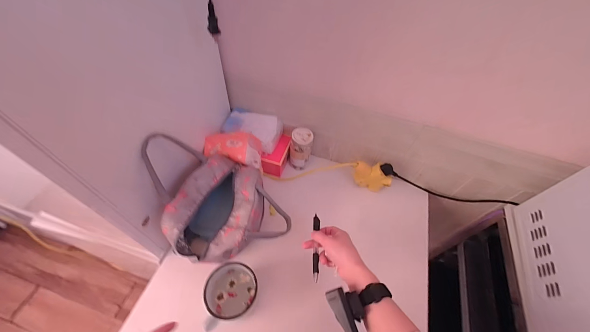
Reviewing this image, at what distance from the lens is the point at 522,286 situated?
55.3cm

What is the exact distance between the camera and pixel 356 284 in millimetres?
415

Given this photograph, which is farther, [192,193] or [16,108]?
[192,193]

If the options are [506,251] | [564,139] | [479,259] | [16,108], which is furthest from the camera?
[479,259]

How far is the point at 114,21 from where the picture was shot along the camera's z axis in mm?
458

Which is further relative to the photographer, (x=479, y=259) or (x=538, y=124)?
(x=479, y=259)

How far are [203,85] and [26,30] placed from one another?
0.318 meters

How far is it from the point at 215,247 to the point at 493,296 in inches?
26.98

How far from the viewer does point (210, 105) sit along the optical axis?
2.119 ft

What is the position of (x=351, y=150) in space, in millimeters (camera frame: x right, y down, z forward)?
(159, -44, 708)

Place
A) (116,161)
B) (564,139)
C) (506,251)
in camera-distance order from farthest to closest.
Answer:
(506,251) > (564,139) > (116,161)

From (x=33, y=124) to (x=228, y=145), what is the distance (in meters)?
0.320

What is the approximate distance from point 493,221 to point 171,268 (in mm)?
842

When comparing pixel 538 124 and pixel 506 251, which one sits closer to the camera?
pixel 538 124

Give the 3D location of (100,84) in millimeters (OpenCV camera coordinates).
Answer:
(-342, -142, 443)

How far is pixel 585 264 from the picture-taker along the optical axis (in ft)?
1.435

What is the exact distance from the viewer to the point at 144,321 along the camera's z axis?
0.507 meters

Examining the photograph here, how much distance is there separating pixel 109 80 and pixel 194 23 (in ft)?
0.775

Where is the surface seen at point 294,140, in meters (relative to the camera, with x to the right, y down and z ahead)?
(-0.002, -0.064, 0.648)

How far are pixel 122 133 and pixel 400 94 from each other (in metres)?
0.591

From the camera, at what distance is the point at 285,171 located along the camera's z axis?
74.2 cm

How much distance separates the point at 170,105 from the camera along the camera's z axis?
568 mm

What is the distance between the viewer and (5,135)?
25.1 centimetres
